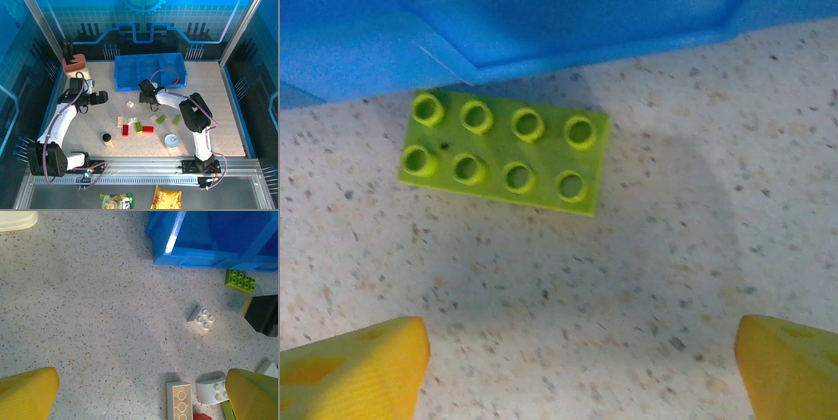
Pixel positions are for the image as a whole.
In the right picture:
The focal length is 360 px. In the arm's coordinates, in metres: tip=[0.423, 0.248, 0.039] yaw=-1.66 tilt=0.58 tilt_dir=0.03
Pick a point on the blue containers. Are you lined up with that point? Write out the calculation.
Blue containers: at (557, 24)
Where the gripper would land: (586, 318)
Gap right in the picture: about -0.004 m
Gap up in the picture: about 0.073 m
Picture right, in the arm's axes = (cos(yaw), sin(yaw)) = (cos(-1.66), sin(-1.66)) = (-0.089, -0.996)
Picture up, in the arm's axes = (-sin(yaw), cos(yaw)) = (0.996, -0.089)
Move = gap right * picture right + gap up * picture up = -0.004 * (-0.089, -0.996) + 0.073 * (0.996, -0.089) = (0.073, -0.003) m
Goal = tip + move = (0.423, 0.248) + (0.073, -0.003) = (0.496, 0.245) m
Distance to move = sqrt(0.073^2 + (-0.003)^2) = 0.073 m
Lined up (within 0.02 m)? 0.073 >= 0.02, so no
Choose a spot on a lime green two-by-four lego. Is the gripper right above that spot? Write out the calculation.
Lime green two-by-four lego: at (505, 153)
Where the gripper would land: (586, 318)
Gap right in the picture: about -0.024 m
Gap up in the picture: about 0.052 m
Picture right, in the arm's axes = (cos(yaw), sin(yaw)) = (cos(-1.66), sin(-1.66)) = (-0.089, -0.996)
Picture up, in the arm's axes = (-sin(yaw), cos(yaw)) = (0.996, -0.089)
Move = gap right * picture right + gap up * picture up = -0.024 * (-0.089, -0.996) + 0.052 * (0.996, -0.089) = (0.054, 0.019) m
Goal = tip + move = (0.423, 0.248) + (0.054, 0.019) = (0.477, 0.267) m
Distance to move = sqrt(0.054^2 + 0.019^2) = 0.057 m
Lined up (within 0.02 m)? 0.057 >= 0.02, so no
